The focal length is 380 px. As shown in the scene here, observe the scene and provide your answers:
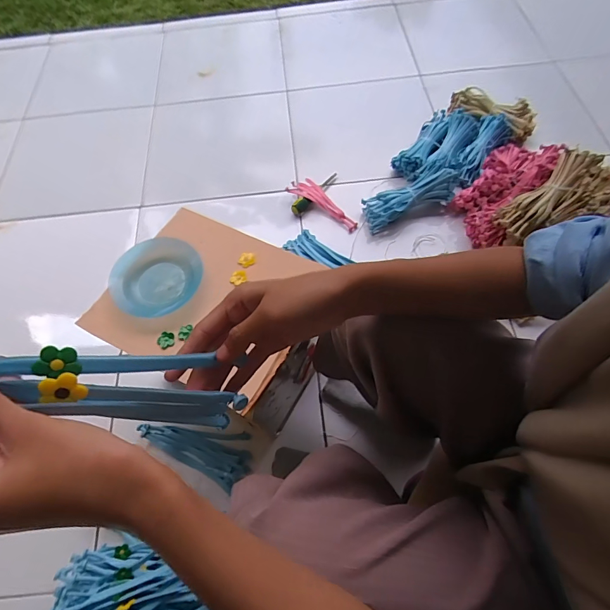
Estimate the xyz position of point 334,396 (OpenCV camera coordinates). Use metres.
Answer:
(0.053, 0.168, 0.687)

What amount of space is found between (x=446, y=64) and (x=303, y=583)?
156.4 cm

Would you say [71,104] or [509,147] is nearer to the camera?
[509,147]

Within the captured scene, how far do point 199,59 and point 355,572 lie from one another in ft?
5.041

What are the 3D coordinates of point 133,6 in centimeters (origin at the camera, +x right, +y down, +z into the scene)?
(-76.0, -132.6, 173.2)

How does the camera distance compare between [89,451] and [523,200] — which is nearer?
[89,451]

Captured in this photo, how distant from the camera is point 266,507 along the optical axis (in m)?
0.279

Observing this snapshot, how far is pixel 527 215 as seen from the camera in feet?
2.254

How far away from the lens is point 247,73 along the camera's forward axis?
137.9cm

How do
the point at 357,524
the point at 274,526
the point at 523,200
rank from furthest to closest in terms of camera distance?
the point at 523,200 → the point at 357,524 → the point at 274,526

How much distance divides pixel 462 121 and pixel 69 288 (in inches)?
42.93

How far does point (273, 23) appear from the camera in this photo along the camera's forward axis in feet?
4.106

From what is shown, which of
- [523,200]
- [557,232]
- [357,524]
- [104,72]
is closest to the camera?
[357,524]

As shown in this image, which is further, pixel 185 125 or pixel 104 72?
pixel 104 72

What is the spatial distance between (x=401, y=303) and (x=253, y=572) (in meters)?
0.218

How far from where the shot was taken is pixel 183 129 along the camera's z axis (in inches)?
47.79

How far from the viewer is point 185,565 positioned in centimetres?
18.2

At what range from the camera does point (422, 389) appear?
0.399 metres

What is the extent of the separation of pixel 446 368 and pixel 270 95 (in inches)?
39.93

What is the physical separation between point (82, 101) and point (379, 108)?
1.110m

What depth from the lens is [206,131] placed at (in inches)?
48.72

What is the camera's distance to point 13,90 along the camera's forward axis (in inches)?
55.02

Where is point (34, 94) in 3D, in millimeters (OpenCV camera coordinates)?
(-991, -768, 1416)
